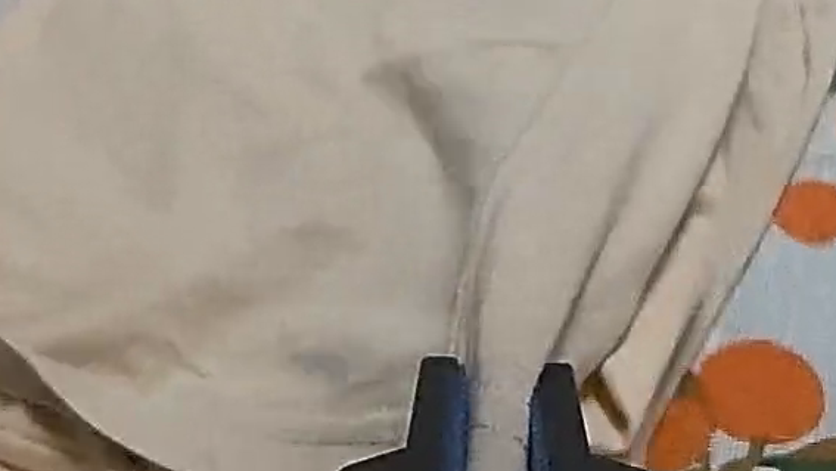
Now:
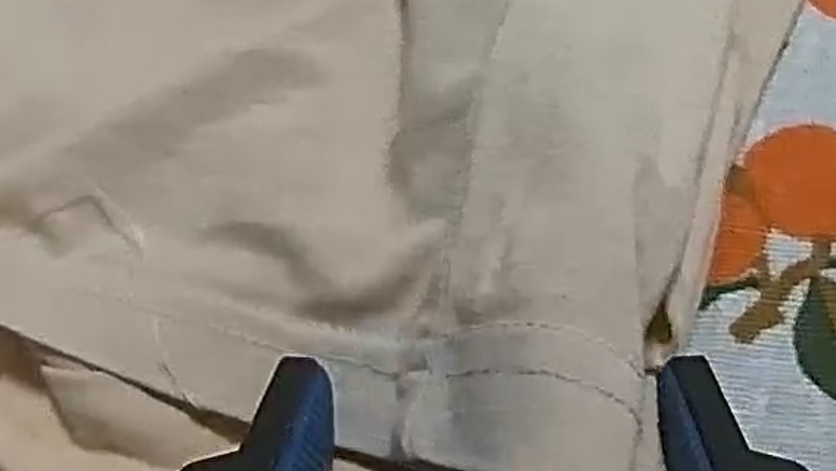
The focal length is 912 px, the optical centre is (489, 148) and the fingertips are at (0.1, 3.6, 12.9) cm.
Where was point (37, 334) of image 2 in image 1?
[111, 435]
